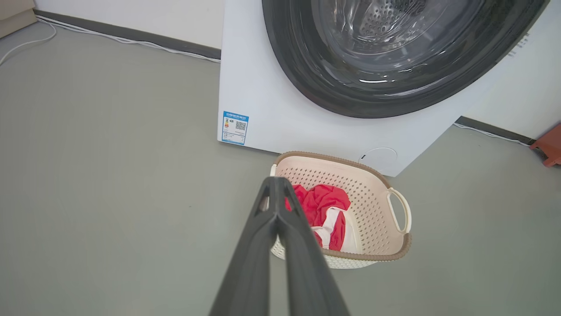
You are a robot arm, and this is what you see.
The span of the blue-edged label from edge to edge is 0.067 m.
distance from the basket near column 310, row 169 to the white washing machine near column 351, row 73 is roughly 0.237 m
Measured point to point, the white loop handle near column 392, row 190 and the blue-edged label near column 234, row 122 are 0.421 m apart.
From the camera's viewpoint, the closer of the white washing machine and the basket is the white washing machine.
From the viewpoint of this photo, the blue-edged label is 0.571 m away.
